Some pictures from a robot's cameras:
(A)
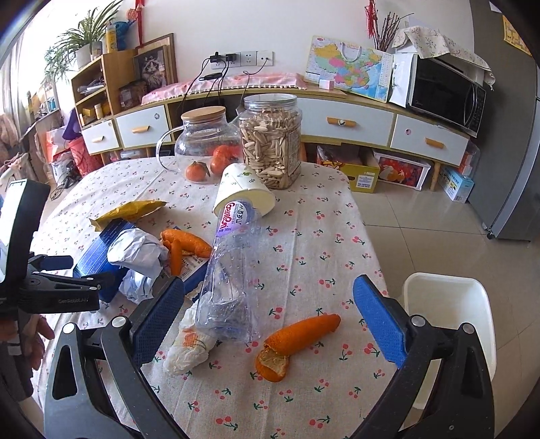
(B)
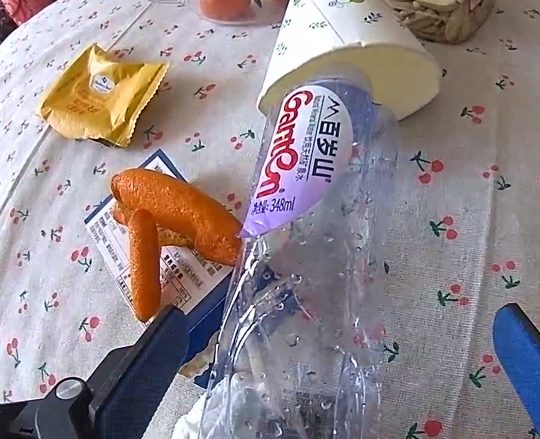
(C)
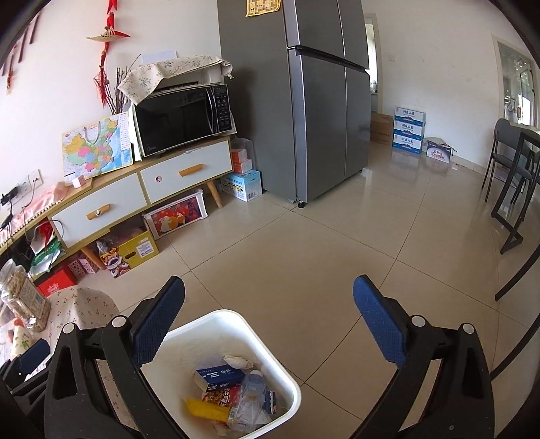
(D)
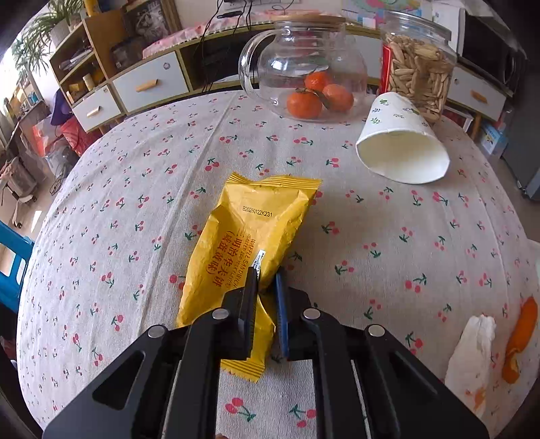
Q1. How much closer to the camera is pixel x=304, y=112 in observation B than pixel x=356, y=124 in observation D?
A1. 8.0 cm

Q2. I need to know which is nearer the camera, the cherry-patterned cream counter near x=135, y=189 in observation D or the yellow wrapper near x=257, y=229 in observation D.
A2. The yellow wrapper

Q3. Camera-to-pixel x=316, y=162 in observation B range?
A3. 10.8 cm

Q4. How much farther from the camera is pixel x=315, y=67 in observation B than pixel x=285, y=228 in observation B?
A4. 4.6 cm

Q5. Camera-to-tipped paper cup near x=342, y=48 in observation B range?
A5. 13.9 cm

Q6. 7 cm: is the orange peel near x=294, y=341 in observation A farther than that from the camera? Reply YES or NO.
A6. YES

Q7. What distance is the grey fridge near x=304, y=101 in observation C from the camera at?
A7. 78.6 cm

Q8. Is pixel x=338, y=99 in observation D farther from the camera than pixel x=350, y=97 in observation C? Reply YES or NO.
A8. NO

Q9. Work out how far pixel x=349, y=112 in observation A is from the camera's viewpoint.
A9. 73.1 cm

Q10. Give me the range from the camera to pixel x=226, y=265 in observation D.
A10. 12.6 cm

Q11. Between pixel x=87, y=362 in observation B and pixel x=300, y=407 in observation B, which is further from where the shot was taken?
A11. Pixel x=87, y=362 in observation B

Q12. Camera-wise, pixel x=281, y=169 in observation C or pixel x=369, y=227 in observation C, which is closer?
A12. Pixel x=369, y=227 in observation C

